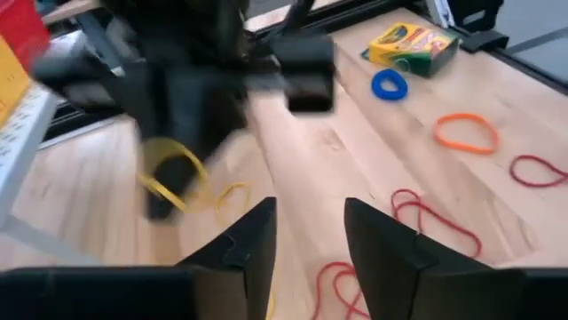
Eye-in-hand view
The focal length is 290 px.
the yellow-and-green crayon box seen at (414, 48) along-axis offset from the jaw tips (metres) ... 0.316
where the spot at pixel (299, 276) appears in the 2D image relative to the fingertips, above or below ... below
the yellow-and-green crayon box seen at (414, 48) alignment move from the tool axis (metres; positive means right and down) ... [0.161, -0.068]
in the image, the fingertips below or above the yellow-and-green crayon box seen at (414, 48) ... below
